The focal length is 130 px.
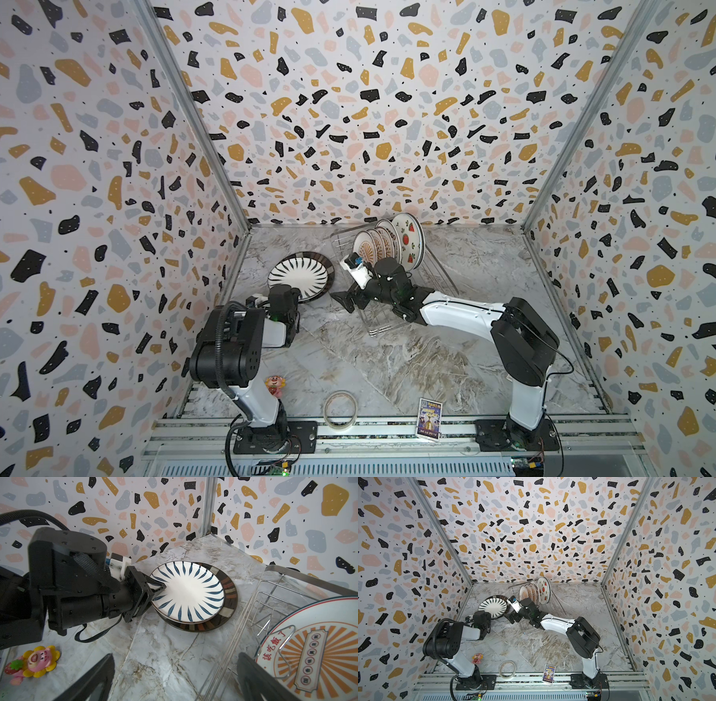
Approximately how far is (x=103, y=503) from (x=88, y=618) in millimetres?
364

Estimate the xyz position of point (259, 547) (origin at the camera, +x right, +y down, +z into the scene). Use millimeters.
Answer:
(300, -135, 449)

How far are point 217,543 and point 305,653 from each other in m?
0.436

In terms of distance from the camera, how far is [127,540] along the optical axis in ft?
1.596

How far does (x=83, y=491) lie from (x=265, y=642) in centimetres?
57.3

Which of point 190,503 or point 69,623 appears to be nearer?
point 69,623

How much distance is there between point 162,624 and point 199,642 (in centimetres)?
9.5

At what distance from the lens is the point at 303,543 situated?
0.344m

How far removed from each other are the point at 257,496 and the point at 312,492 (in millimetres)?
131

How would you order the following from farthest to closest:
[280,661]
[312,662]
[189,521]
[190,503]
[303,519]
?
[189,521], [190,503], [303,519], [280,661], [312,662]

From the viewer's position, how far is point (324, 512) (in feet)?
0.957

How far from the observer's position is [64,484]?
329mm

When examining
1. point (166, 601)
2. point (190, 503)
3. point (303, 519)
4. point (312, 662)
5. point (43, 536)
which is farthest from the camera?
point (190, 503)

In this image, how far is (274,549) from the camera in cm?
40.9

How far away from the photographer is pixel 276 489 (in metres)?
0.347

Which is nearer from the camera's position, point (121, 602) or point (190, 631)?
point (121, 602)

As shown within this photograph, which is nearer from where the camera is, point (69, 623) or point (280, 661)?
point (69, 623)

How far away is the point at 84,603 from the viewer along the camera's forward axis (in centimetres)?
18.0

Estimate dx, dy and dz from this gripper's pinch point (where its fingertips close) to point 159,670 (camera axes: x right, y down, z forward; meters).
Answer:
(-0.031, 0.097, 0.145)

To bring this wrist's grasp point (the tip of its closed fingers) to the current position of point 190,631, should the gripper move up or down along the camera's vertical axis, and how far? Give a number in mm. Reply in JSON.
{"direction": "down", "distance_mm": 34}

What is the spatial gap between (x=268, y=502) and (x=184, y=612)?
0.401m

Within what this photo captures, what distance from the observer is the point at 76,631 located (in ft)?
1.004

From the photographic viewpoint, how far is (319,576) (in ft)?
1.120

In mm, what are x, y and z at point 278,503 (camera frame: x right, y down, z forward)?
(291, -226, 356)

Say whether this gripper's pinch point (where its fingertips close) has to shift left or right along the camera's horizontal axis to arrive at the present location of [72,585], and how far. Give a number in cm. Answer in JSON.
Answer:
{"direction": "left", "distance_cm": 12.6}

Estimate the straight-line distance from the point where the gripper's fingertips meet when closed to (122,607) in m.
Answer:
0.162

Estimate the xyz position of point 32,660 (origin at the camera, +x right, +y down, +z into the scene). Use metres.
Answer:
(-0.274, 0.129, 0.238)
